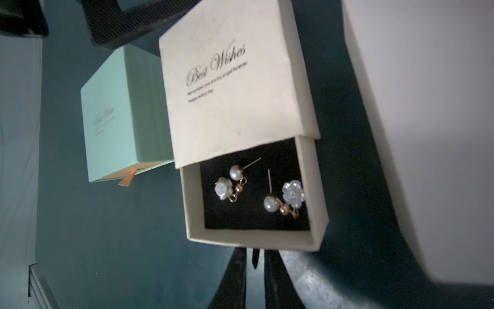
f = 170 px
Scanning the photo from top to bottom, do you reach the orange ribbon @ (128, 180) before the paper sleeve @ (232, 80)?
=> no
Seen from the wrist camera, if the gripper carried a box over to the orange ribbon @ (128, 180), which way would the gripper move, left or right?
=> left
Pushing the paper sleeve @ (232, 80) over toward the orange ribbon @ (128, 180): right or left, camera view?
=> left
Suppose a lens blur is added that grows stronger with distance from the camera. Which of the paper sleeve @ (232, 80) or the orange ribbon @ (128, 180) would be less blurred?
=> the paper sleeve
